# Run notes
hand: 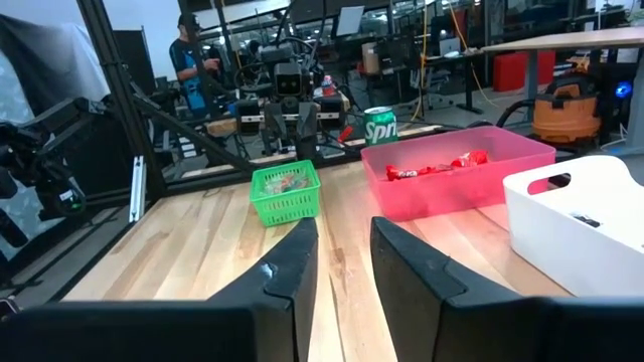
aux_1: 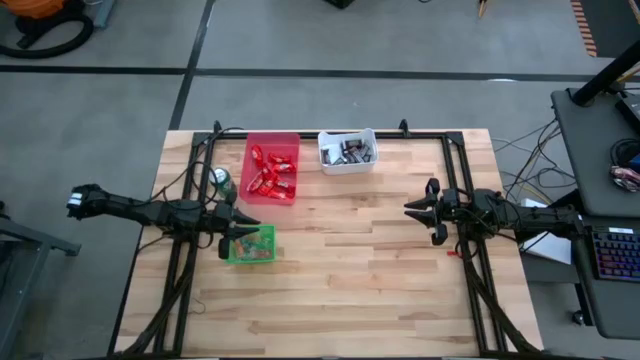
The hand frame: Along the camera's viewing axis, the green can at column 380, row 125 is 0.626m out.
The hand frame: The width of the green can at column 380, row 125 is 0.059m.
